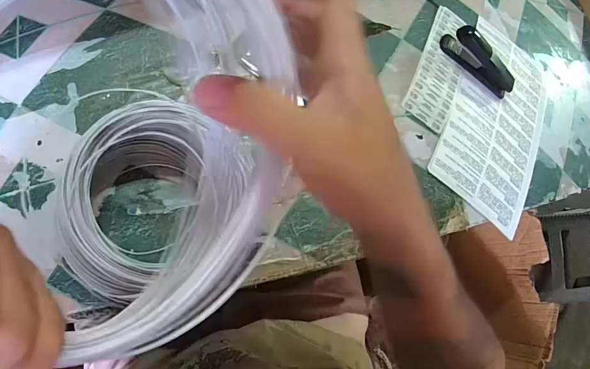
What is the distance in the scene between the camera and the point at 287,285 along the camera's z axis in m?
0.555

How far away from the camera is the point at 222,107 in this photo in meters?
0.166

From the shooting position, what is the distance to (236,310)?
540mm

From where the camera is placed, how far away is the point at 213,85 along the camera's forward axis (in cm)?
16.8

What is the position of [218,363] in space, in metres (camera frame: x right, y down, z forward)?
(-0.072, 0.178, 0.355)

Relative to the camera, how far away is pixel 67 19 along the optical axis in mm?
426

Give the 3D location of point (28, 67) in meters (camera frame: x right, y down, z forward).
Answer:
(-0.326, -0.165, 0.401)

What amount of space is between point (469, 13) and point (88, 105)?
589 mm

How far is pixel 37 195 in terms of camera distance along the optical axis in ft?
1.214

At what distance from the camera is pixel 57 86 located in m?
0.404

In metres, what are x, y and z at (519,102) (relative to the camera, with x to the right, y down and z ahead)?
(0.366, -0.141, 0.546)

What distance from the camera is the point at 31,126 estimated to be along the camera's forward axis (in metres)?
0.383

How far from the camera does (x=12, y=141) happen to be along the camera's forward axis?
0.374m
